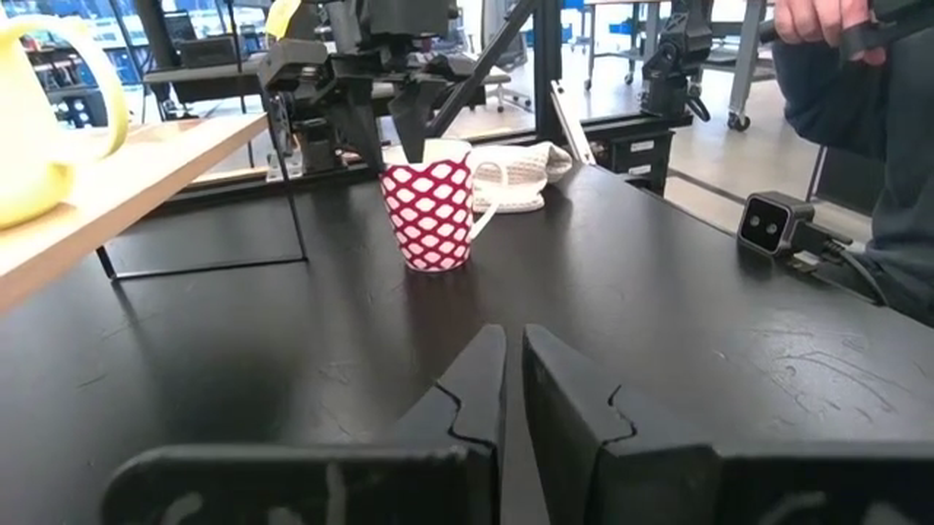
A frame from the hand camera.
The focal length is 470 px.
### From the wrist camera view, how far is the patterned mug at x=426, y=187 from the fingertips? (in m)
0.303

